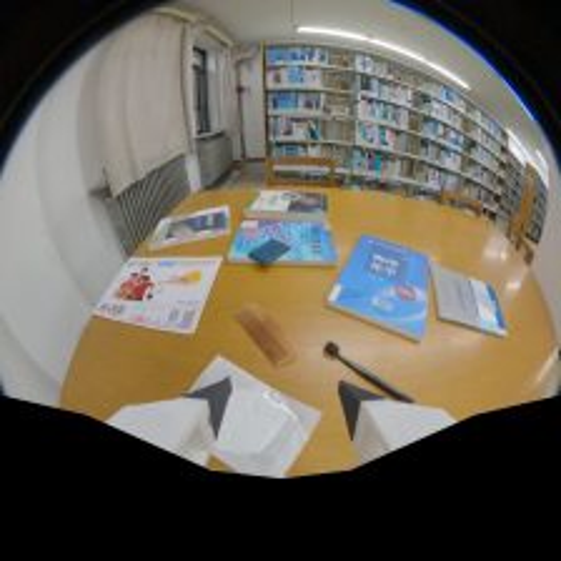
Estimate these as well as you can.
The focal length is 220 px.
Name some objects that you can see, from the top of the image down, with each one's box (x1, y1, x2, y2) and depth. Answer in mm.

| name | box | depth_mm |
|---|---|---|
| wooden chair | [265, 155, 336, 188] | 1099 |
| white book | [243, 190, 328, 223] | 670 |
| blue book | [228, 220, 338, 265] | 540 |
| blue book | [326, 235, 428, 341] | 435 |
| dark blue wallet | [248, 238, 291, 265] | 502 |
| white magazine | [93, 258, 223, 333] | 445 |
| brown wooden comb | [235, 303, 298, 366] | 367 |
| black toothbrush | [326, 343, 413, 403] | 330 |

